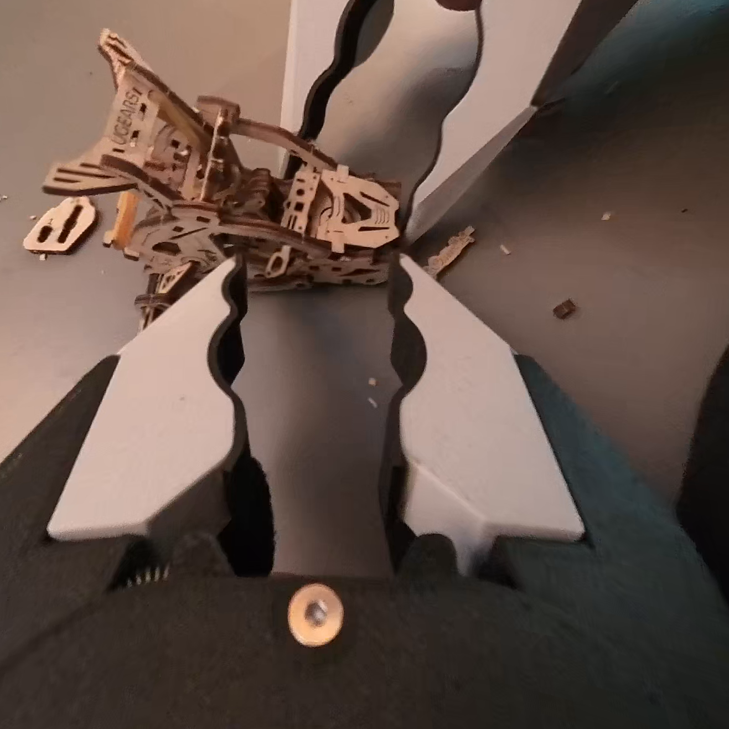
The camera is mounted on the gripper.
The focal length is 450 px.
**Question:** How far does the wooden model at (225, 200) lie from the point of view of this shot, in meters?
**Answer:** ~0.134 m.

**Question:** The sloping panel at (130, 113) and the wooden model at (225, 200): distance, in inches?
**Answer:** ~1.4 in.

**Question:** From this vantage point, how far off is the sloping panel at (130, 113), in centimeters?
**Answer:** ~11.1 cm.

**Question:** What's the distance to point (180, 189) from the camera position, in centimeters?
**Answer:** ~12.3 cm.

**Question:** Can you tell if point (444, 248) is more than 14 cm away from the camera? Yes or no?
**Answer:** Yes.

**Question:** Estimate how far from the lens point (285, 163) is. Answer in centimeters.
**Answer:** ~15.2 cm.

